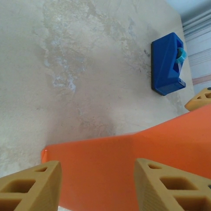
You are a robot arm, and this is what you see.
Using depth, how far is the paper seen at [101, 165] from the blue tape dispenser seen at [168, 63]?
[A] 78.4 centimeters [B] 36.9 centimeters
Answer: B
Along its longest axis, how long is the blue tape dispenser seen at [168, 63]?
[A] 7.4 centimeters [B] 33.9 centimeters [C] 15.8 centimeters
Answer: C
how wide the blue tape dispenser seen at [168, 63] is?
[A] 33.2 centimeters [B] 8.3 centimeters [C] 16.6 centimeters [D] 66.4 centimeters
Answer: B
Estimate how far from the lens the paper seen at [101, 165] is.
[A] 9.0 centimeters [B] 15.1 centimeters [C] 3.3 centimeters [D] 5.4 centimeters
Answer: B
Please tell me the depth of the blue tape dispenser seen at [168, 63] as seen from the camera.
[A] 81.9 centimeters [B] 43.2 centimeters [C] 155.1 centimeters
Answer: B
